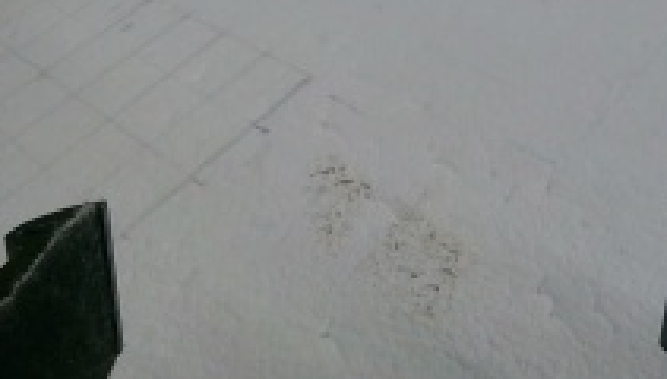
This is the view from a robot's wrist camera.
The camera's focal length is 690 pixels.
Input: Tell me the distance between point (330, 159) and point (48, 96). Report lengths in cm. Roughly is fine.
Output: 10
Input: As seen in the photo, which lies farther from the camera: point (336, 36) or point (330, 159)?
Output: point (336, 36)
Input: Check: point (342, 244) nearer than 40 cm to camera?
Output: yes
Input: How far does point (14, 213) lie from the point of view of this shot in cm? Roughly is fine.
Output: 19
Input: Which one is closer up, point (624, 55) or point (482, 304)?
Output: point (482, 304)
Input: Tell me the distance from the viewpoint to point (48, 96). Report lengths in cm. Roughly is fine.
Output: 22
